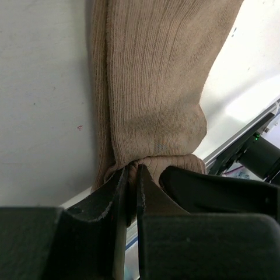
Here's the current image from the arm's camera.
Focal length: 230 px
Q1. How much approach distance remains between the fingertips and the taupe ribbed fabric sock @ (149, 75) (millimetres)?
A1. 13 mm

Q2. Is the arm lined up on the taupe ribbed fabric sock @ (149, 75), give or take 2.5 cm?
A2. no

